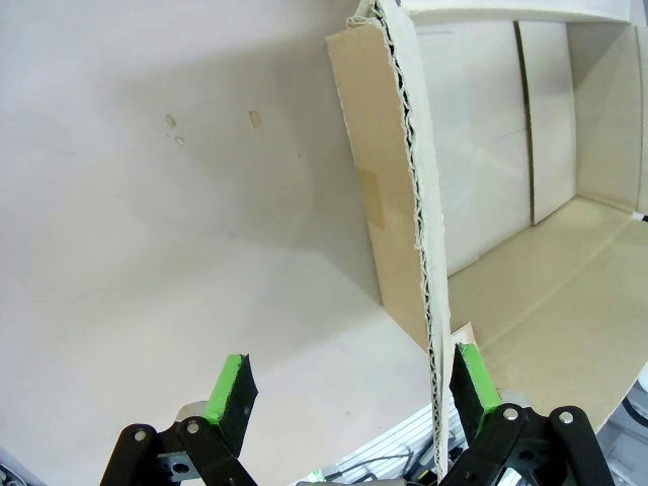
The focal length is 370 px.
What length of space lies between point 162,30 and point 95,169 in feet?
0.333

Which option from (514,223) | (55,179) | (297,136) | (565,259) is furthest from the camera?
(514,223)

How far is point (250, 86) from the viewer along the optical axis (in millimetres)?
232

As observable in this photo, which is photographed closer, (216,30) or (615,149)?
(216,30)

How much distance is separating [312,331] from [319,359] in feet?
0.119

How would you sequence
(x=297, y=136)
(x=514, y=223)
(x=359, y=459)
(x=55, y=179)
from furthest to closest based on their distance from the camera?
1. (x=359, y=459)
2. (x=514, y=223)
3. (x=297, y=136)
4. (x=55, y=179)

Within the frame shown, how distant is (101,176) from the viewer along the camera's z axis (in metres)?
0.211

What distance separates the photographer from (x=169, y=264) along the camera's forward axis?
0.828ft

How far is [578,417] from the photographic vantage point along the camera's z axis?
0.079m

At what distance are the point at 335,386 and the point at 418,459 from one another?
596 mm

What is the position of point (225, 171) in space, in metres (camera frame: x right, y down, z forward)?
(-0.069, -0.054, 0.247)

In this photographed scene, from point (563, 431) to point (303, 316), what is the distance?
0.255 m

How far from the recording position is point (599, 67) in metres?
0.315

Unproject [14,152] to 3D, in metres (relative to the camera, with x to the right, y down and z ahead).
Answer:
(-0.207, -0.064, 0.177)

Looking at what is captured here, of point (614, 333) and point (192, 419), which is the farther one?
point (614, 333)

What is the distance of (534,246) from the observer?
36.8cm

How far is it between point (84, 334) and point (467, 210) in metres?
0.366

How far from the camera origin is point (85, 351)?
245 millimetres

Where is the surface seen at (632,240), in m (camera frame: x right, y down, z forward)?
(0.331, -0.009, 0.296)

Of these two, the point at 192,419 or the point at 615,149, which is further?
the point at 615,149

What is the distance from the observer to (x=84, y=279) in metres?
0.228

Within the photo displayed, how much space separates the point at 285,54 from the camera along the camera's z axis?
0.232m

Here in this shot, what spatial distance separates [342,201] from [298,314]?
0.340 ft
